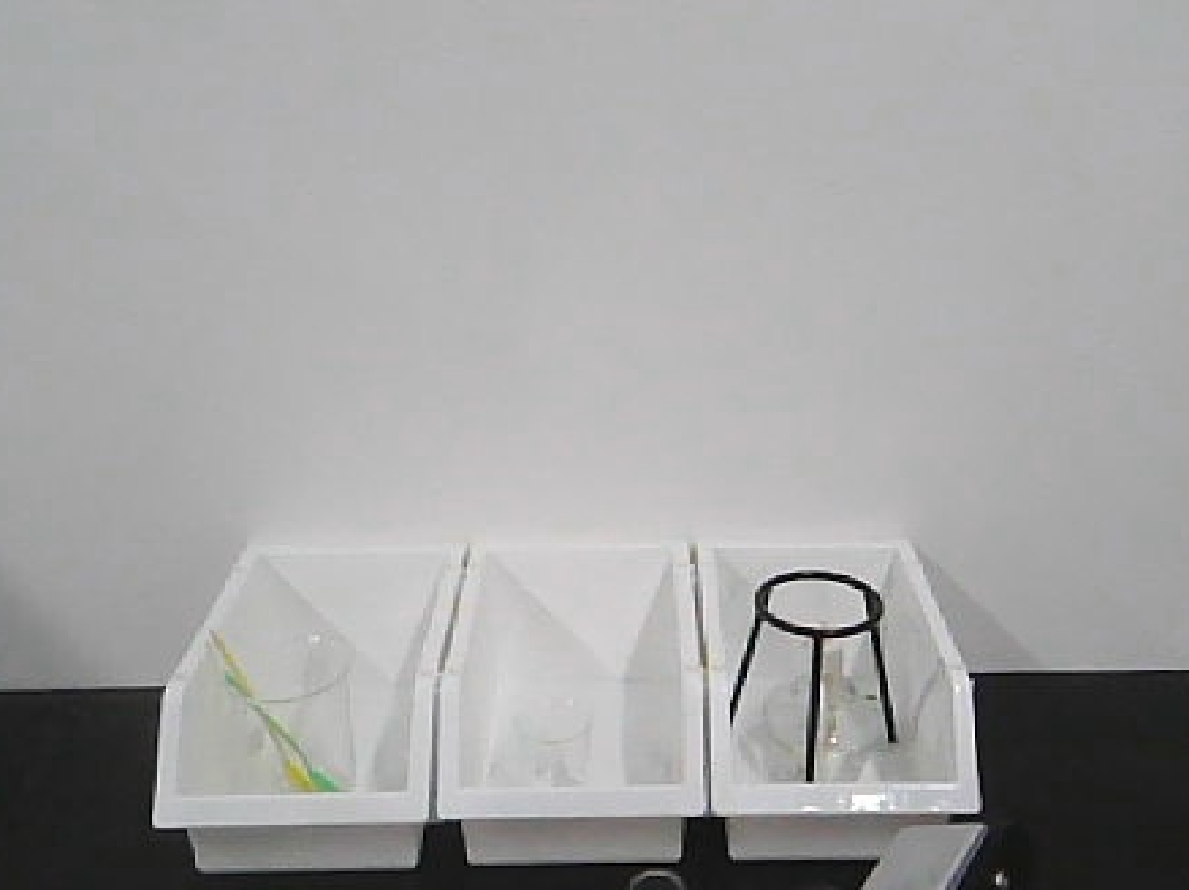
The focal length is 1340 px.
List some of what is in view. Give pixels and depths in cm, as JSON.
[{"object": "yellow green stirring rod", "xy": [305, 771], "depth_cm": 86.2}, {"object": "large clear glass beaker", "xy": [297, 685], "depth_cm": 95.7}, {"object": "small clear glass beaker", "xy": [560, 728], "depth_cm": 91.7}, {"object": "black wire tripod stand", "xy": [821, 606], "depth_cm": 95.7}, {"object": "clear glassware under tripod", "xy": [769, 731], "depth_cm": 92.0}]
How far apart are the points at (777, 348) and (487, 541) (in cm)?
24.4
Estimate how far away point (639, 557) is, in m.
0.946
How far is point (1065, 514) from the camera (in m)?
0.950
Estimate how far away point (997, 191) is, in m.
0.859
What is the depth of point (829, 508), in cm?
94.4
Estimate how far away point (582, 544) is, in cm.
94.7
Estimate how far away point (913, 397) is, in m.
0.908
